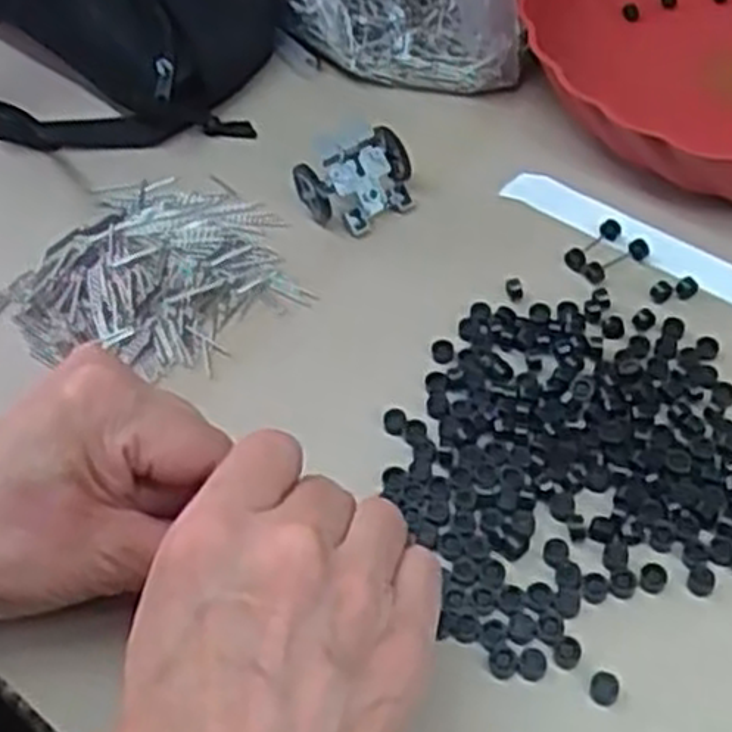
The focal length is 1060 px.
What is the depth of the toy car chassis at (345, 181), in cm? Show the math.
Edge pixels: (305, 208), (410, 159)
True span: about 5.1 cm
Apparent span = sqrt((410 - 305)^2 + (208 - 159)^2) = 116 px
Depth = focal length * true span / apparent span = 1060 * 5.1 / 116 = 46.6 cm
